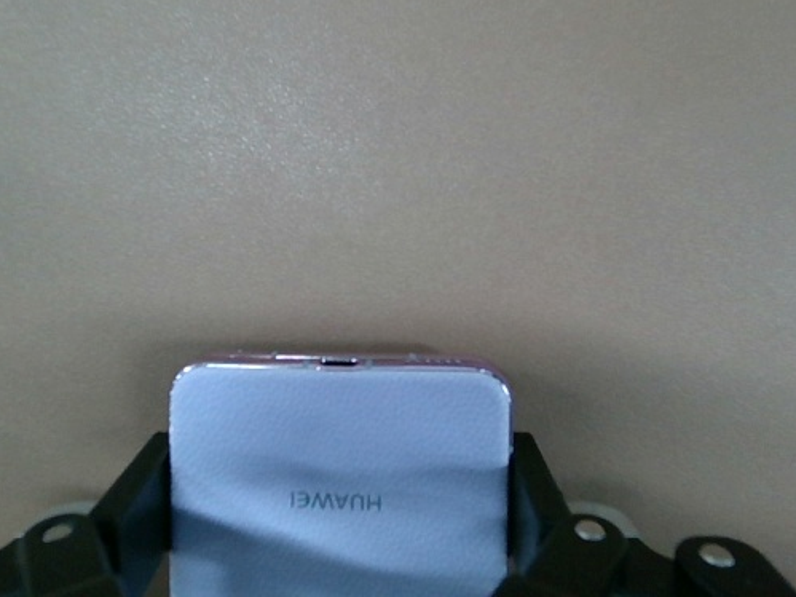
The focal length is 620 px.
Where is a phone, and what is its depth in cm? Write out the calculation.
Pixel: (335, 476)
Edges: (171, 475), (508, 475)
Size in the image = 508 - 171 = 337 px
Real size ≈ 7.0 cm
Depth = focal length * real size / size in the image = 620 * 7.0 / 337 = 12.9 cm
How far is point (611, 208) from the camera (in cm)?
15.7
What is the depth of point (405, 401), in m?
0.13
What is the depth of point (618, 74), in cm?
15.8
